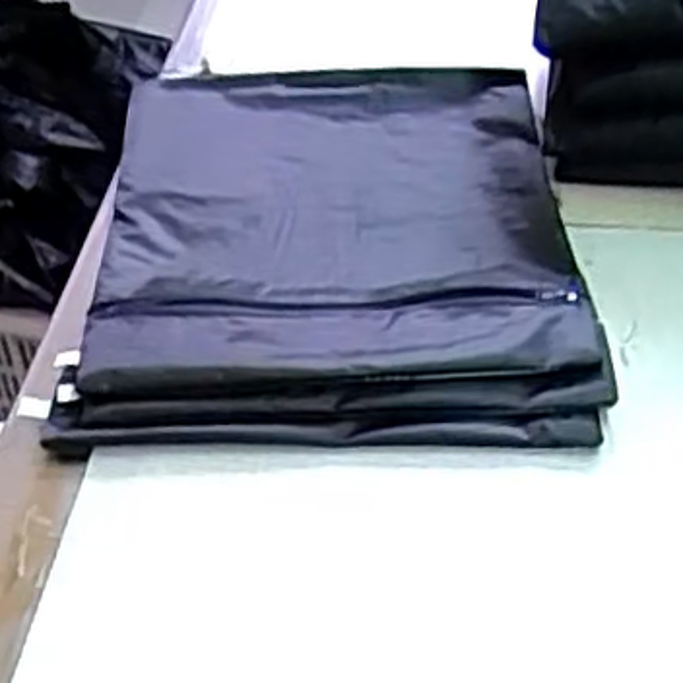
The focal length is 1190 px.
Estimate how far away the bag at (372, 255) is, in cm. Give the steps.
Endpoints: (80, 353), (598, 323)
True size ≈ 31.8 cm
Apparent size = √((598 - 80)² + (353 - 323)²) = 519 px
Depth = focal length · true size / apparent size = 1190 · 31.8 / 519 = 72.9 cm
